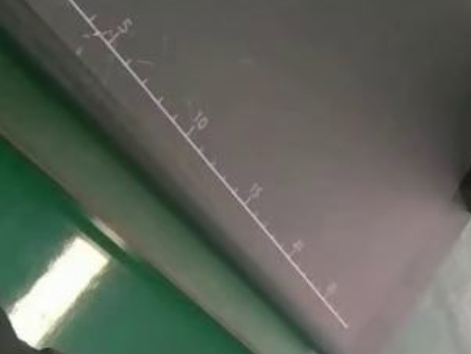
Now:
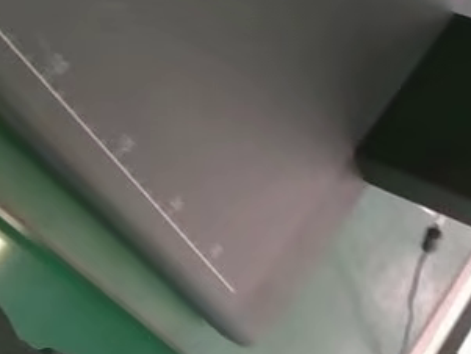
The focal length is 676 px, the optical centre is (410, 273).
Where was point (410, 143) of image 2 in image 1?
out of view
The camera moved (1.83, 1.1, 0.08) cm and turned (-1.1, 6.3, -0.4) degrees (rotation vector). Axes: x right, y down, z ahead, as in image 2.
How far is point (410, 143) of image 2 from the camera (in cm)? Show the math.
Match in image 1: out of view, so can't triangulate
Depth by eye ≈ 38.0 cm
